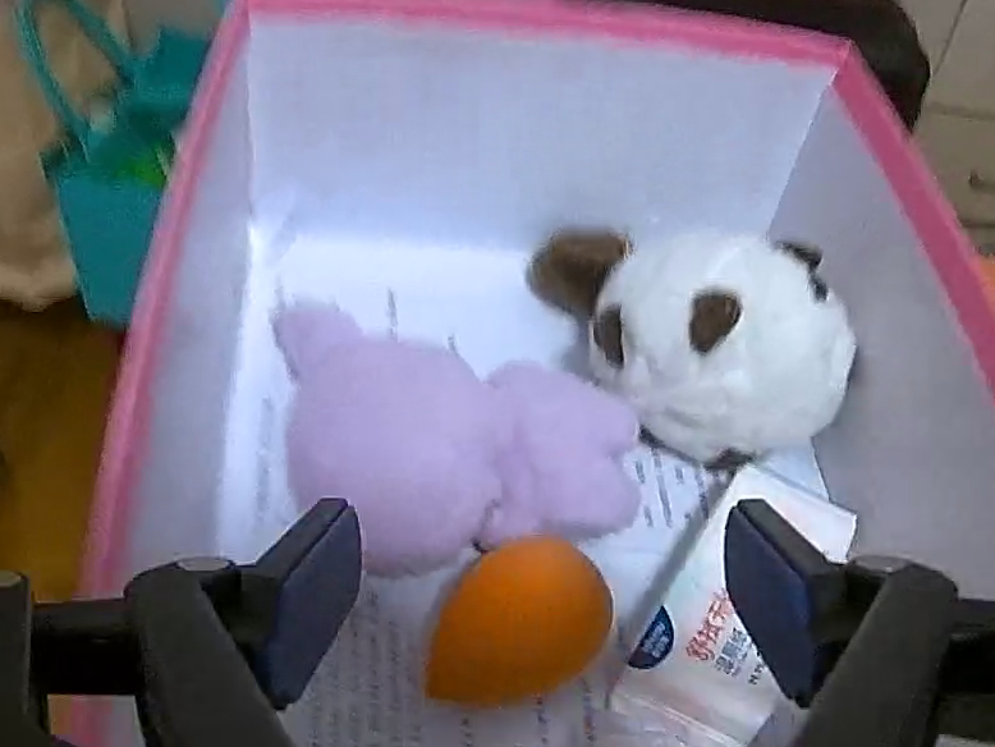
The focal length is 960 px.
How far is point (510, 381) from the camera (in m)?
0.275
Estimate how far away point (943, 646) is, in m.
0.088
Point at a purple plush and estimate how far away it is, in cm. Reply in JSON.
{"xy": [453, 448], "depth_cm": 25.3}
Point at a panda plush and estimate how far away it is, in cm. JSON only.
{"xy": [721, 339], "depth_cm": 26.2}
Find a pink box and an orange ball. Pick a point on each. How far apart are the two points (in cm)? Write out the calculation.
Pink box: pixel (971, 301), depth ≈ 23.2 cm
Orange ball: pixel (519, 621), depth ≈ 22.6 cm
Offset in the image plane ≈ 14.2 cm
Depth offset = 23.2 - 22.6 = 0.6 cm
Distance = sqrt(offset in the image plane^2 + depth offset^2) = sqrt(14.2^2 + 0.6^2) = 14.2 cm
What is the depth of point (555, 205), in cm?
33.9
